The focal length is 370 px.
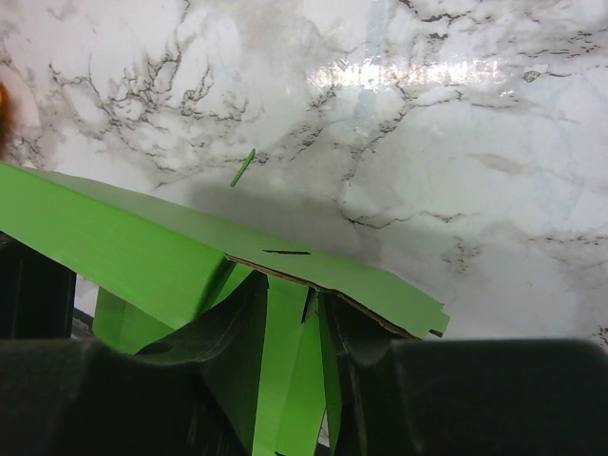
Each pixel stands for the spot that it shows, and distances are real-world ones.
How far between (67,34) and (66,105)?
0.052 metres

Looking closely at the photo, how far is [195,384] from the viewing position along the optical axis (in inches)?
2.22

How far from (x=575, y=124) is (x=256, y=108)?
14.0 cm

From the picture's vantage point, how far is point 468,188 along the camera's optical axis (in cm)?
15.1

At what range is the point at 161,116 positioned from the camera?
0.235 meters

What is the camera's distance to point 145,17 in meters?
0.221

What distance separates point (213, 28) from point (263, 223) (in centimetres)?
10.8

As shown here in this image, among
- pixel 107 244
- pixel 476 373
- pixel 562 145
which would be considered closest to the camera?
pixel 476 373

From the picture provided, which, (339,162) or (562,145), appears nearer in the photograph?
(562,145)

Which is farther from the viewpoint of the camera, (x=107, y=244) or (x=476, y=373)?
(x=107, y=244)

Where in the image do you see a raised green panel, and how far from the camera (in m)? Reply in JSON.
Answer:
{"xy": [115, 238], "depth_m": 0.110}

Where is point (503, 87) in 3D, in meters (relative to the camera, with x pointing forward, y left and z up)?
(0.136, -0.073, 0.052)

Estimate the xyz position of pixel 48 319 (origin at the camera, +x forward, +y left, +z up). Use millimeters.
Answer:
(181, 126, -44)

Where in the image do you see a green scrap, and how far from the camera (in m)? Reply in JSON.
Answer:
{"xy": [242, 168], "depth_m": 0.210}

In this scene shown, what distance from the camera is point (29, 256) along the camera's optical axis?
17.0 cm

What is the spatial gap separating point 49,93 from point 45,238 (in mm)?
244

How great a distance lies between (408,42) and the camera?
149mm

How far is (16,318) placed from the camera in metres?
0.167

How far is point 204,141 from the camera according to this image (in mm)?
221
